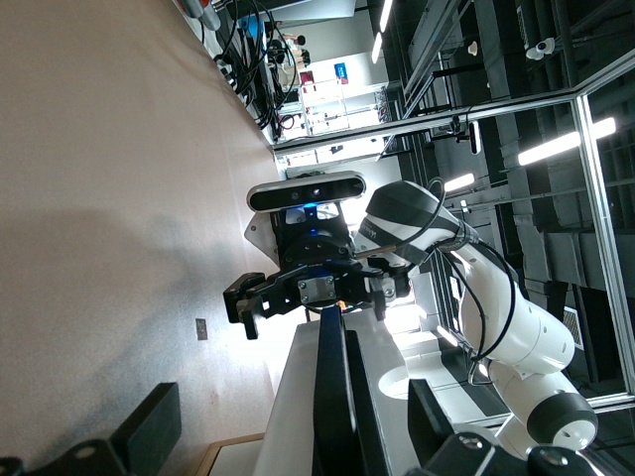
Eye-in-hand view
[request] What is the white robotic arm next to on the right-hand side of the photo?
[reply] The white robotic arm is next to a metal frame.
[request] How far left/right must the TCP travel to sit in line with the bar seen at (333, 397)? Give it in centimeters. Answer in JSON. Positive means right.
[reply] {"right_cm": 1.6}
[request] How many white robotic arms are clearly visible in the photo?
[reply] One white robotic arm is clearly visible.
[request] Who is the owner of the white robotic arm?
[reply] The photo cannot show who owns the robotic arm.
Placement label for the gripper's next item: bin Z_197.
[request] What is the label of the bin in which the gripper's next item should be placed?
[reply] Z_197
